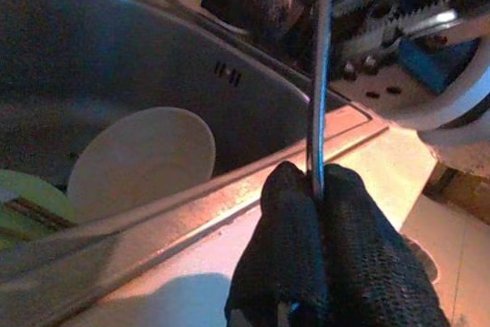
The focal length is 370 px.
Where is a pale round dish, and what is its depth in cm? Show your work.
Position in the image: (142, 158)
Edges: (68, 185), (211, 132)
Apparent span = sqrt((211 - 68)**2 + (185 - 132)**2) = 153 px
Real span ~ 16.6 cm
Depth = focal length * real span / apparent span = 370 * 16.6 / 153 = 40.1 cm
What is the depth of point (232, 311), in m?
0.060
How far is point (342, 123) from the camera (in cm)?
37.8
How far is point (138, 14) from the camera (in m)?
0.494
